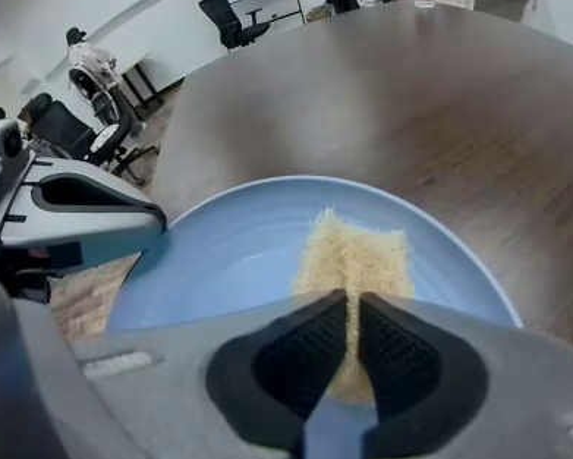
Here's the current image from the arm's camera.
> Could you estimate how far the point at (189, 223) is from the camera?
6.6 inches
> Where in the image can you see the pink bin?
No pink bin visible
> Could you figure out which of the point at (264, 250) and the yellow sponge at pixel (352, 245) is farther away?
The point at (264, 250)
